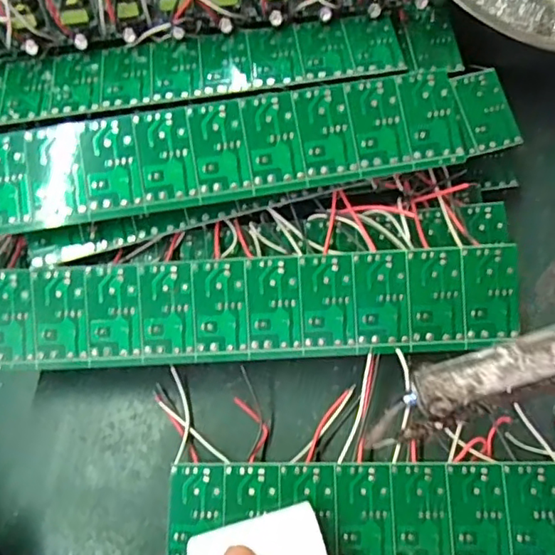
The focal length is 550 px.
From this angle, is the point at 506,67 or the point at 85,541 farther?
the point at 506,67

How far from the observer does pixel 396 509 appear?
20.0cm

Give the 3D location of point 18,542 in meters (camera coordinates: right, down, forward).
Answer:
(-0.101, 0.104, 0.216)

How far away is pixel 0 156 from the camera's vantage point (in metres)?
0.210

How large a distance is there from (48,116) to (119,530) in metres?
0.166

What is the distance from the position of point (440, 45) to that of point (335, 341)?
14.3 cm

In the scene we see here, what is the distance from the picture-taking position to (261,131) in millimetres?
213

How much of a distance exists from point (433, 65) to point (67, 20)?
0.155m

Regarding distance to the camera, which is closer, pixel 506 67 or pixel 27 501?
pixel 27 501

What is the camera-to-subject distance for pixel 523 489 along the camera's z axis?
0.199 meters

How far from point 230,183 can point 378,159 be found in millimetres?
57

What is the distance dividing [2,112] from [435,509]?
0.226m

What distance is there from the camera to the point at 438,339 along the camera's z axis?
209mm

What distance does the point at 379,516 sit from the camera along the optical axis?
199 mm

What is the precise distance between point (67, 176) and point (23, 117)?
0.122ft

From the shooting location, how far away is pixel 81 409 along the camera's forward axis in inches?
9.39

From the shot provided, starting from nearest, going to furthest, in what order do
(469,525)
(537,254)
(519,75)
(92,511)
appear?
(469,525) < (92,511) < (537,254) < (519,75)

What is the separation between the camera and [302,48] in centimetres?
23.2

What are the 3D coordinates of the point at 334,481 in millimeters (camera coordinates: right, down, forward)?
(21, 75, 203)

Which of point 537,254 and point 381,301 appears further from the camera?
point 537,254

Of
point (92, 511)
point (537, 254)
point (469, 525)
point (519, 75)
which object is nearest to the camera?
point (469, 525)

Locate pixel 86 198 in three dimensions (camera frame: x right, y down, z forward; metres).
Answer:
(-0.071, -0.029, 0.208)

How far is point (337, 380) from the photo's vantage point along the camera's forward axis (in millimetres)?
233
